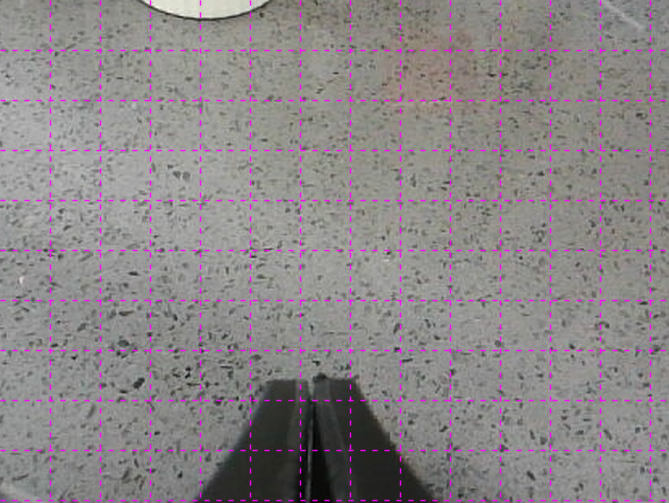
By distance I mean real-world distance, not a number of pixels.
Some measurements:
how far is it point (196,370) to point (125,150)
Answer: Approx. 3.6 in.
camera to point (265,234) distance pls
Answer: Approx. 10.6 in.
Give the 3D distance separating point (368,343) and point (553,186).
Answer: Approx. 3.9 in.
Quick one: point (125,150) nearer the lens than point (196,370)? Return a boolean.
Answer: False
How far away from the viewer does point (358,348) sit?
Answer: Approx. 9.7 in.
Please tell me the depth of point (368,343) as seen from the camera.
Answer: Approx. 9.7 in.
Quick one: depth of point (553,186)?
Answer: Approx. 11.6 in.
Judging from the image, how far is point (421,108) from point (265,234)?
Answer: Approx. 3.4 in.
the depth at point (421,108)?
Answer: Approx. 12.2 in.
